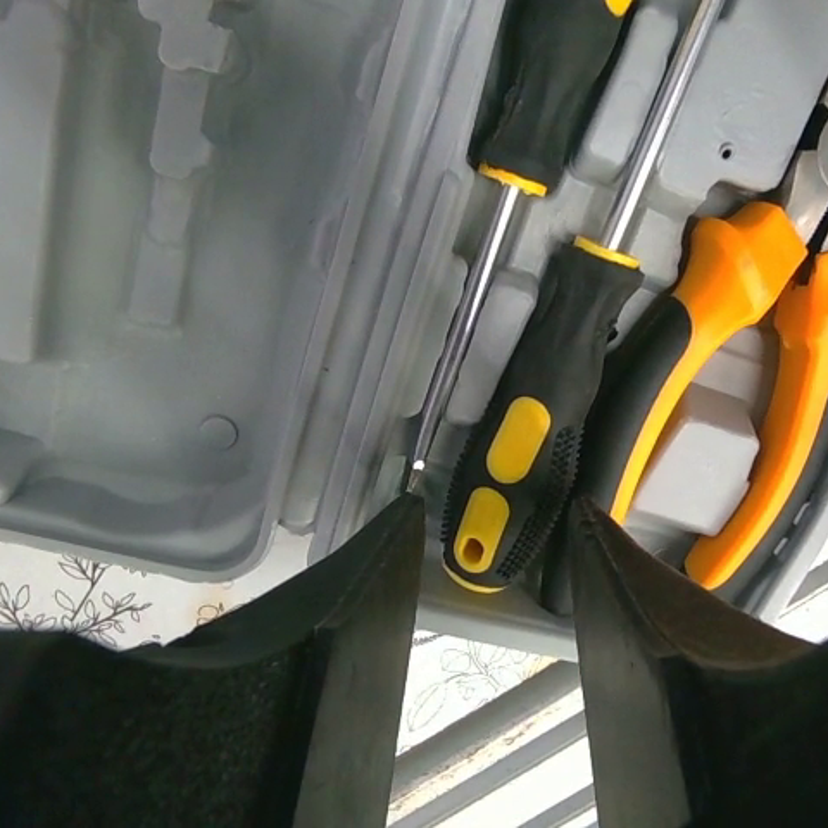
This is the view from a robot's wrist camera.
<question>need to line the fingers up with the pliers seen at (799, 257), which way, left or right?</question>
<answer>Right</answer>
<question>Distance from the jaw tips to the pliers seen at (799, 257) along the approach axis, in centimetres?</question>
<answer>3 centimetres</answer>
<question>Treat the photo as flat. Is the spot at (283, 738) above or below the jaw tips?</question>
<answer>Below</answer>
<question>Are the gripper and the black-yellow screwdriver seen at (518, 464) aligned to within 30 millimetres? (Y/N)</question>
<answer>Y</answer>
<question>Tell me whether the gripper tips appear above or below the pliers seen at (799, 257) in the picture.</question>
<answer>Below</answer>
